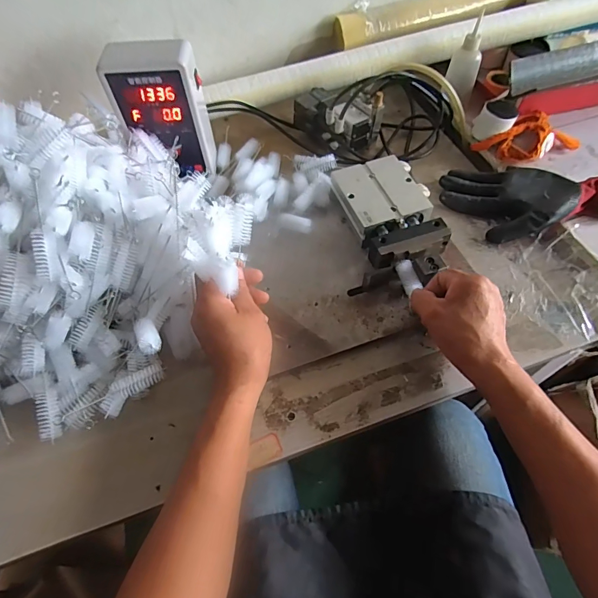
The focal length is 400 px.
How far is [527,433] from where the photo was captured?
0.343m

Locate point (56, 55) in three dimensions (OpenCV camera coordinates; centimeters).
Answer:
(-36.8, -36.9, 60.1)

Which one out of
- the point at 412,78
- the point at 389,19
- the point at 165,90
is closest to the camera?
the point at 165,90

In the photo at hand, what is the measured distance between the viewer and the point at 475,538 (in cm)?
45.2

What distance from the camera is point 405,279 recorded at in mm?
469

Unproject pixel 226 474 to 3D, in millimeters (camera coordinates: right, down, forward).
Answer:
(-64, 156, 352)

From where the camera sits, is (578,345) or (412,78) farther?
(412,78)

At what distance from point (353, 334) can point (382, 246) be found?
112 millimetres

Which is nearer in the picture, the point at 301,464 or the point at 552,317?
the point at 552,317

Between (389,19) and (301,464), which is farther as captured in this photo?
(301,464)

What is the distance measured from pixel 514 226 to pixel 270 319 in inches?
13.40

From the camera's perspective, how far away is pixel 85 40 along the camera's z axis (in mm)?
600

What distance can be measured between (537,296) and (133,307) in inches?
18.80

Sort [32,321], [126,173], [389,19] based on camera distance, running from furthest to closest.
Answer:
[389,19] > [126,173] > [32,321]

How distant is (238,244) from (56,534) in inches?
12.62

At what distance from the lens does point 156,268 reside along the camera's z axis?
16.89 inches

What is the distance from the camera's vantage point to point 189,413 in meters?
0.426

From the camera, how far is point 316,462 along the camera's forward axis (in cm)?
106.6

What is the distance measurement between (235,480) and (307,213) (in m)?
0.346

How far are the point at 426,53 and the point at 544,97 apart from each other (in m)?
0.197

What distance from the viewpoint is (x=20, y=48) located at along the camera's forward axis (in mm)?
577

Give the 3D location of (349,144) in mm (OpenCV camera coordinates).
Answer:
(79, -241, 619)

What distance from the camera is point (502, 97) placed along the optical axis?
597mm
